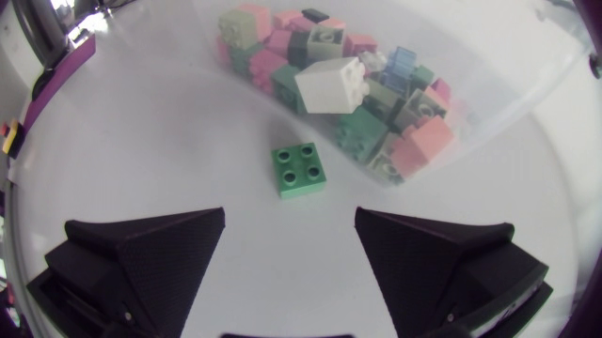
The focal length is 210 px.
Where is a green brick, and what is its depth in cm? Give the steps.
Position in the image: (297, 165)
Edge pixels: (275, 175), (320, 165)
Apparent span = sqrt((320 - 275)^2 + (175 - 165)^2) = 46 px
Real span: about 3.0 cm
Distance = focal length * real span / apparent span = 210 * 3.0 / 46 = 13.7 cm
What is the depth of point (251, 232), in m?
0.140
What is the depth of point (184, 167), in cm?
16.2
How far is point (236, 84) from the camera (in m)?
0.203
